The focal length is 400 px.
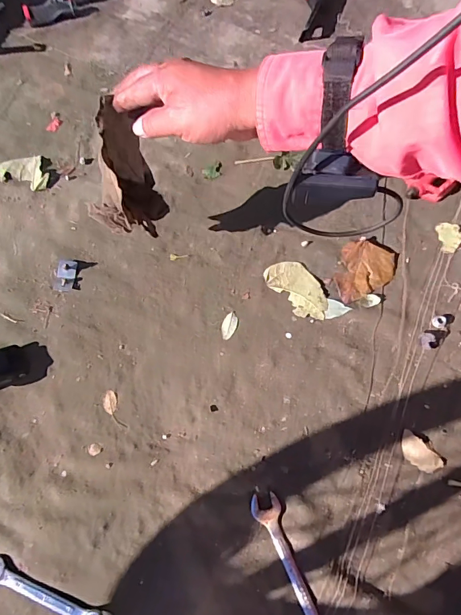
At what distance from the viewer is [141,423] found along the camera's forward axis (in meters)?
0.540

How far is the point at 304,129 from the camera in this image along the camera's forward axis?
1.050ft

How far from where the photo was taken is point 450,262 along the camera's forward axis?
645 mm

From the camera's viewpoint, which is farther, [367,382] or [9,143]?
[9,143]

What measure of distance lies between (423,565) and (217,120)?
53.7 cm

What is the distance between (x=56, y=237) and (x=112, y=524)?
0.419 m

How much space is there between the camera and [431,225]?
2.182 ft

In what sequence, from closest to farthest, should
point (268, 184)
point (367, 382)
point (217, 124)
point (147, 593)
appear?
point (217, 124)
point (147, 593)
point (367, 382)
point (268, 184)

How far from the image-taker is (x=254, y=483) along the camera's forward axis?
508 millimetres

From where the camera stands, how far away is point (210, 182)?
69.1 cm

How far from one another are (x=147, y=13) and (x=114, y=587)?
3.345 feet

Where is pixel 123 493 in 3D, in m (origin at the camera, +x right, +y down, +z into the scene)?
(-0.131, 0.229, 0.498)

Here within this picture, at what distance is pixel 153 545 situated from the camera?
18.83 inches

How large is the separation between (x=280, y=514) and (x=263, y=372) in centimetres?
17.6

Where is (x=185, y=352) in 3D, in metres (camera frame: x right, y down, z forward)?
(-0.063, 0.063, 0.572)

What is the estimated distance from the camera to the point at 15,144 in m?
0.706

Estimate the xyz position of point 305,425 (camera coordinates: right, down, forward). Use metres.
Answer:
(0.100, 0.157, 0.539)

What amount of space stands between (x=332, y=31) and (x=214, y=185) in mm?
479

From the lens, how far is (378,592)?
465 millimetres

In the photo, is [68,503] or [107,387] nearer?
[68,503]

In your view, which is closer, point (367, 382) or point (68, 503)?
point (68, 503)

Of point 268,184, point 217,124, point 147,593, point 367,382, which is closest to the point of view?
point 217,124

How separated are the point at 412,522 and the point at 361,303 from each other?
11.47 inches
